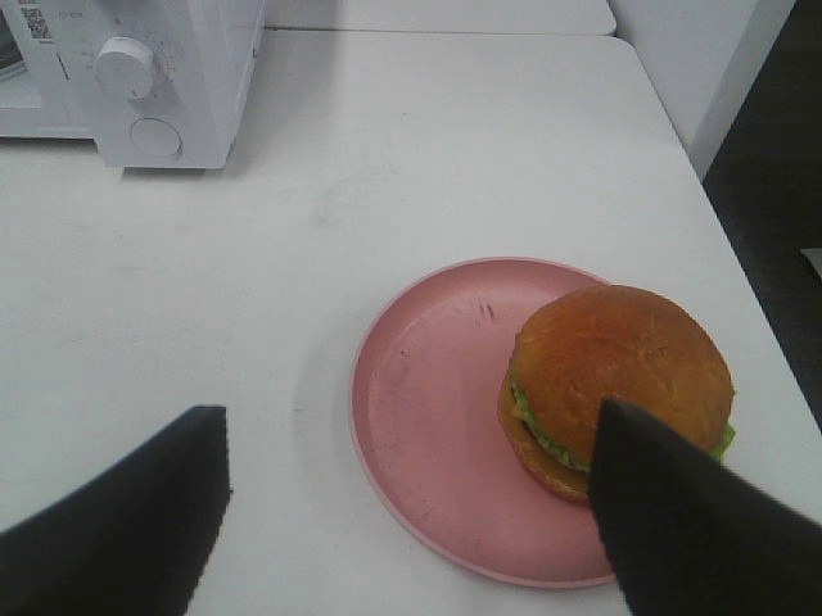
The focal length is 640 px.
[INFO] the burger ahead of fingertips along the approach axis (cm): 16.1
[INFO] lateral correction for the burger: right
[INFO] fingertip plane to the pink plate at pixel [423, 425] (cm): 22.8
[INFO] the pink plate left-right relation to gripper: right
